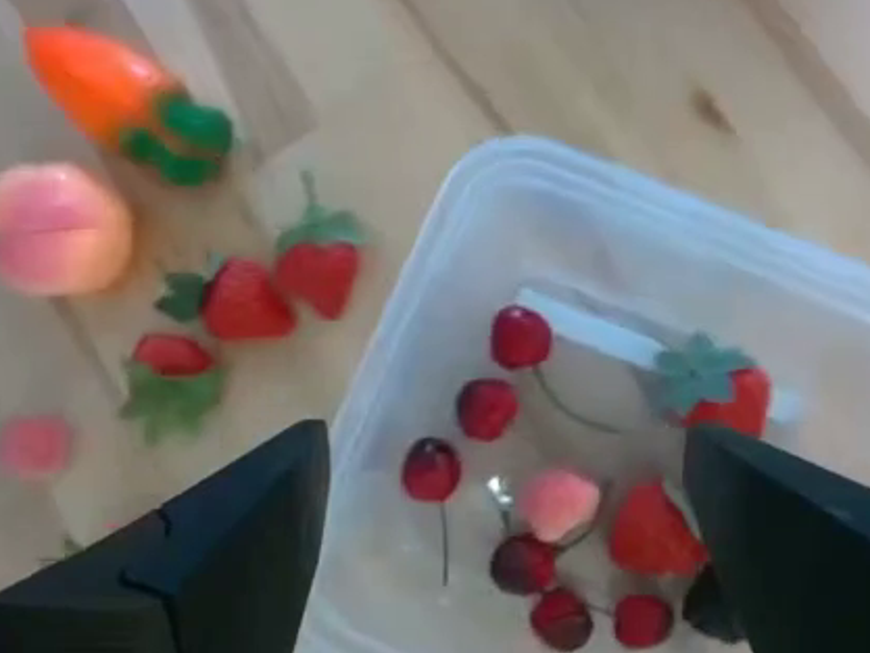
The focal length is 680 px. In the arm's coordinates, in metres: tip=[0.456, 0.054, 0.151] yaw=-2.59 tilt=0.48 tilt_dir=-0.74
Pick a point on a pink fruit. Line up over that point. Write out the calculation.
Pink fruit: pixel (560, 495)
Going straight down, the gripper lands at: (548, 425)
Offset right in the image ≈ 0.005 m
Offset up in the image ≈ -0.024 m
Image right, in the arm's axes = (cos(yaw), sin(yaw)) = (cos(-2.59), sin(-2.59)) = (-0.852, -0.524)
Image up, in the arm's axes = (-sin(yaw), cos(yaw)) = (0.524, -0.852)
Move = offset right × image right + offset up × image up = 0.005 × (-0.852, -0.524) + (-0.024) × (0.524, -0.852) = (-0.017, 0.018) m
New position = tip + move = (0.456, 0.054) + (-0.017, 0.018) = (0.439, 0.072) m
Distance to move = √((-0.017)² + 0.018²) = 0.025 m
Already lined up (within 0.02 m)? 0.025 ≥ 0.02, so no
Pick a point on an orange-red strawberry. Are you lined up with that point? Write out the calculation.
Orange-red strawberry: pixel (658, 547)
Going straight down, the gripper lands at: (548, 425)
Offset right in the image ≈ 0.039 m
Offset up in the image ≈ -0.042 m
Image right, in the arm's axes = (cos(yaw), sin(yaw)) = (cos(-2.59), sin(-2.59)) = (-0.852, -0.524)
Image up, in the arm's axes = (-sin(yaw), cos(yaw)) = (0.524, -0.852)
Move = offset right × image right + offset up × image up = 0.039 × (-0.852, -0.524) + (-0.042) × (0.524, -0.852) = (-0.055, 0.015) m
New position = tip + move = (0.456, 0.054) + (-0.055, 0.015) = (0.401, 0.069) m
Distance to move = √((-0.055)² + 0.015²) = 0.057 m
Lined up (within 0.02 m)? 0.057 ≥ 0.02, so no
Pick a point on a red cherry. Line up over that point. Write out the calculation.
Red cherry: pixel (522, 334)
Going straight down, the gripper lands at: (548, 425)
Offset right in the image ≈ -0.010 m
Offset up in the image ≈ 0.034 m
Image right, in the arm's axes = (cos(yaw), sin(yaw)) = (cos(-2.59), sin(-2.59)) = (-0.852, -0.524)
Image up, in the arm's axes = (-sin(yaw), cos(yaw)) = (0.524, -0.852)
Move = offset right × image right + offset up × image up = -0.010 × (-0.852, -0.524) + 0.034 × (0.524, -0.852) = (0.026, -0.024) m
New position = tip + move = (0.456, 0.054) + (0.026, -0.024) = (0.482, 0.030) m
Distance to move = √(0.026² + (-0.024)²) = 0.035 m
Already lined up (within 0.02 m)? 0.035 ≥ 0.02, so no
